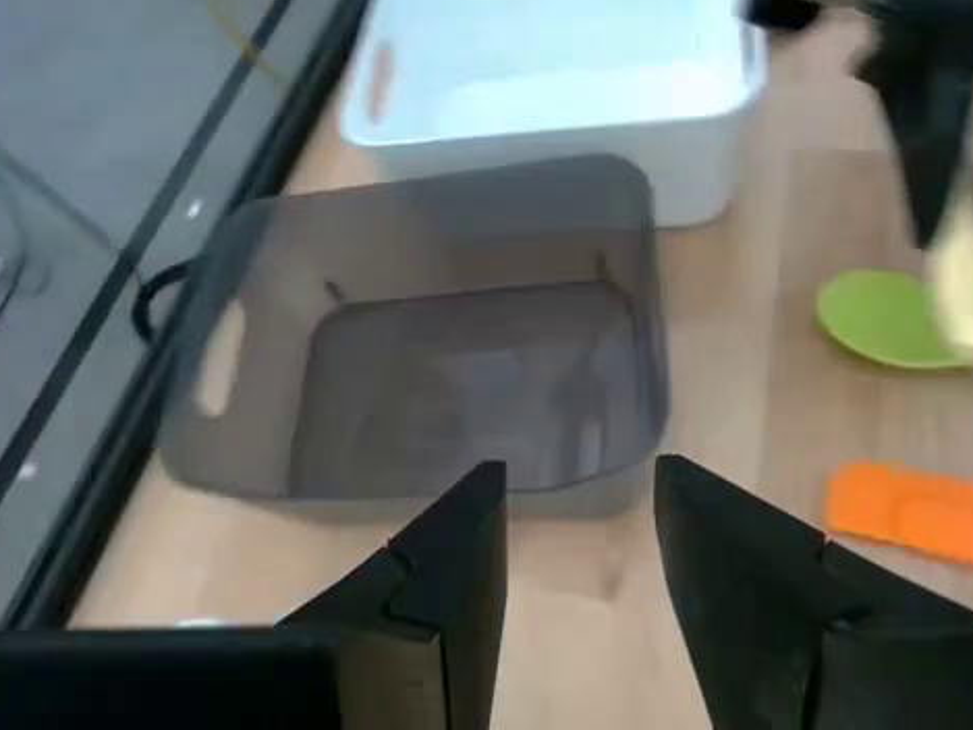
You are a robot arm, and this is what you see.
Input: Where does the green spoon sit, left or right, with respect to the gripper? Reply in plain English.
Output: That's right.
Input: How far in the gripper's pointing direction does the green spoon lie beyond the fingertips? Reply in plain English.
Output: Around 7.6 in to go.
